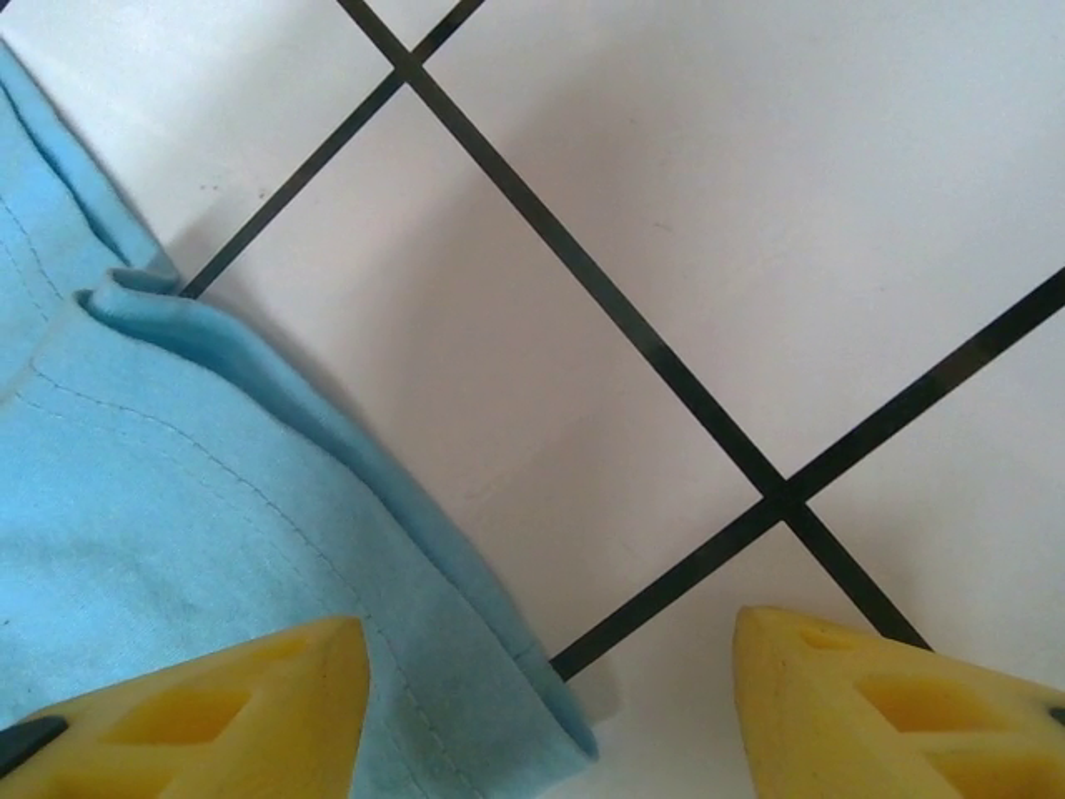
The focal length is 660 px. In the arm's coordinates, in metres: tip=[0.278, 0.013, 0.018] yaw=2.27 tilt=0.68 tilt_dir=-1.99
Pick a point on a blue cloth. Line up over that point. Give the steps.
Blue cloth: pixel (193, 506)
Where the gripper would land: (566, 635)
Error right in the picture ≈ -0.074 m
Error up in the picture ≈ 0.021 m
Picture right, in the arm's axes = (cos(yaw), sin(yaw)) = (cos(2.27), sin(2.27)) = (-0.644, 0.765)
Picture up, in the arm's axes = (-sin(yaw), cos(yaw)) = (-0.765, -0.644)
Move = error right * picture right + error up * picture up = -0.074 * (-0.644, 0.765) + 0.021 * (-0.765, -0.644) = (0.032, -0.070) m
New position = tip + move = (0.278, 0.013) + (0.032, -0.070) = (0.310, -0.057) m
Distance to move = sqrt(0.032^2 + (-0.070)^2) = 0.077 m
Lined up before moving (within 0.02 m)? 0.077 >= 0.02, so no
